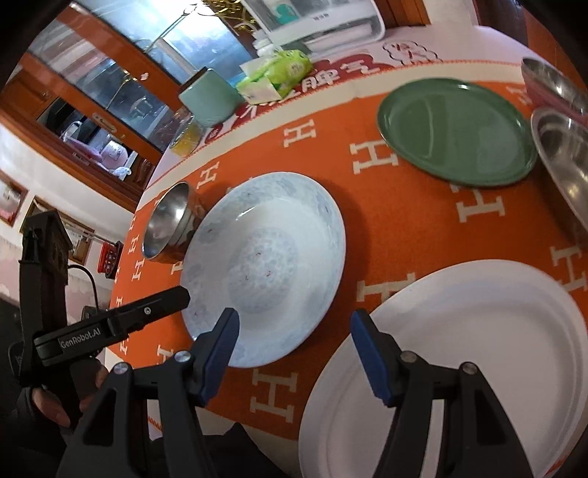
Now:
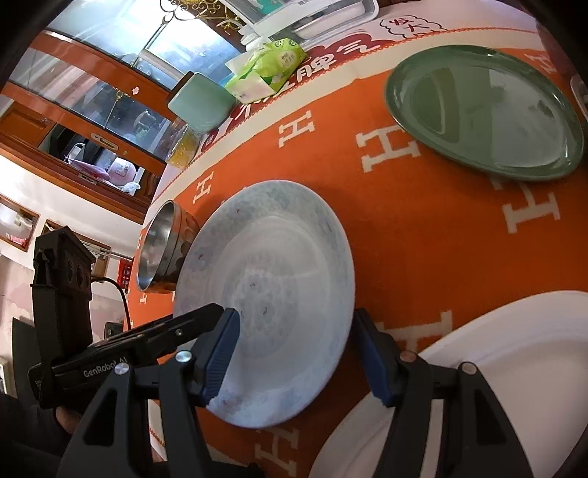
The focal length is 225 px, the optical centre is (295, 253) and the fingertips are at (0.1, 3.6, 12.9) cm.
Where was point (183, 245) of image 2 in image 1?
[195, 220]
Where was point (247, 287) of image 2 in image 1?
[253, 255]
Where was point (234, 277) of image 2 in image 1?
[241, 248]
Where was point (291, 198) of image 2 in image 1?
[297, 186]
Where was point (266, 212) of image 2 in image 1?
[273, 197]
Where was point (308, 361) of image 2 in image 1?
[303, 312]
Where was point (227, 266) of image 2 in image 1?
[234, 239]
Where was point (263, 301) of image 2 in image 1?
[267, 266]
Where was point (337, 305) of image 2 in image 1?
[329, 267]
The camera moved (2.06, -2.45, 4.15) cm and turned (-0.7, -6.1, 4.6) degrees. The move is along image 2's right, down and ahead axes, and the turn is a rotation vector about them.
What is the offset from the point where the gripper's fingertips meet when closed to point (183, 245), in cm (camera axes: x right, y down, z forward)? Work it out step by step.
In image 1: (195, 220)
Lens distortion: small
With the camera's turn undone = (195, 220) rotated by (0.7, 6.1, -4.6) degrees = (220, 225)
Shift in x = 220 - 183 = 37 px
Pixels from centre = 220 - 295 = -75 px
Depth = (focal length × move right - pixels from centre × move ahead) / shift = (225 × 2.06 - (-75) × 4.15) / 37 = (463.5 - (-311.25)) / 37 = 774.75 / 37 = 20.9 cm
Right of the camera ≈ -11.3 cm
Down from the camera ≈ -0.8 cm
From the fingertips = (right, down, depth) - fingertips = (-11.3, -0.8, 20.9) - (0.1, 3.6, 12.9) = (-11.4, -4.4, 8.0) cm
Would closing now pinch that exact spot? no
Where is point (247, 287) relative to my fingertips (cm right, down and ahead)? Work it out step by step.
In image 1: (253, 255)
Lens distortion: small
With the camera's turn undone = (253, 255) rotated by (0.7, 6.1, -4.6) degrees = (278, 255)
Shift in y = 255 - 287 = -32 px
Pixels from centre = 255 - 253 = 2 px
Depth = (focal length × move down - pixels from centre × move ahead) / shift = (225 × (-2.45) - 2 × 4.15) / (-32) = (-551.25 - 8.3) / (-32) = -559.55 / (-32) = 17.5 cm
Right of the camera = (x - centre x) × depth / focal length = (247 - 295) × 17.5 / 225 = -3.7 cm
Down from the camera = (y - centre y) × depth / focal length = (287 - 253) × 17.5 / 225 = 2.6 cm
From the fingertips = (right, down, depth) - fingertips = (-3.7, 2.6, 17.5) - (0.1, 3.6, 12.9) = (-3.8, -1.0, 4.6) cm
Would closing now pinch that exact spot? no
